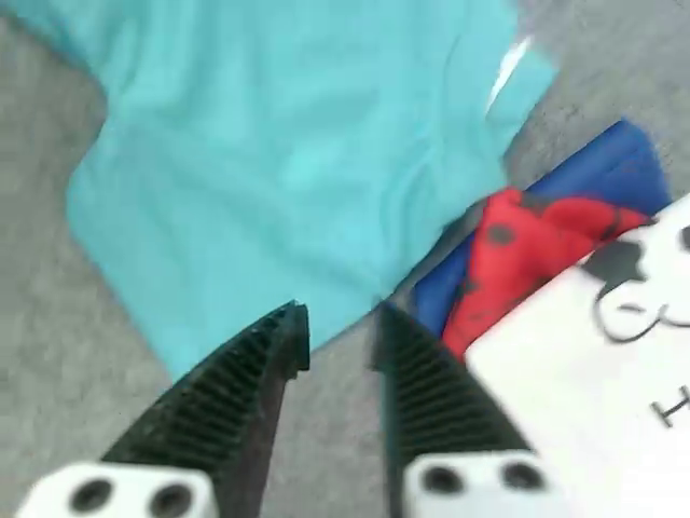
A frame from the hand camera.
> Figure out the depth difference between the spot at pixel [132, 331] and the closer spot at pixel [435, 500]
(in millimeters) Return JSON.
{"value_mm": 145}
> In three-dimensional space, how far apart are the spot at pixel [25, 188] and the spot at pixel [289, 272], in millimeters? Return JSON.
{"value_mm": 114}
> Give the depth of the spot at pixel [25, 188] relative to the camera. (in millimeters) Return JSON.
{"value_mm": 201}
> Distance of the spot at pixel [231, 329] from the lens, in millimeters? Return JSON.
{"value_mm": 225}
